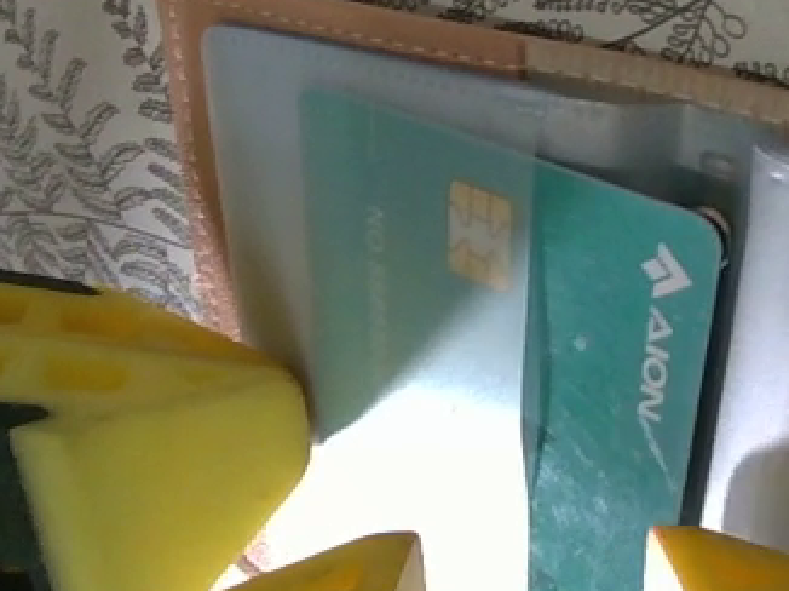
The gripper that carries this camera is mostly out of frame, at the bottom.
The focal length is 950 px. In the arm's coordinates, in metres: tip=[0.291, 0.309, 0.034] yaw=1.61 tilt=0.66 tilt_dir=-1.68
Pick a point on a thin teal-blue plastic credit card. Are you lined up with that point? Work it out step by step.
Thin teal-blue plastic credit card: pixel (446, 228)
Spot straight below the gripper: (621, 495)
Gap right in the picture: about -0.021 m
Gap up in the picture: about 0.028 m
Picture right, in the arm's axes = (cos(yaw), sin(yaw)) = (cos(1.61), sin(1.61)) = (-0.039, 0.999)
Picture up, in the arm's axes = (-sin(yaw), cos(yaw)) = (-0.999, -0.039)
Move = gap right * picture right + gap up * picture up = -0.021 * (-0.039, 0.999) + 0.028 * (-0.999, -0.039) = (-0.027, -0.022) m
Goal = tip + move = (0.291, 0.309) + (-0.027, -0.022) = (0.264, 0.287) m
Distance to move = sqrt((-0.027)^2 + (-0.022)^2) = 0.035 m
Lined up (within 0.02 m)? 0.035 >= 0.02, so no
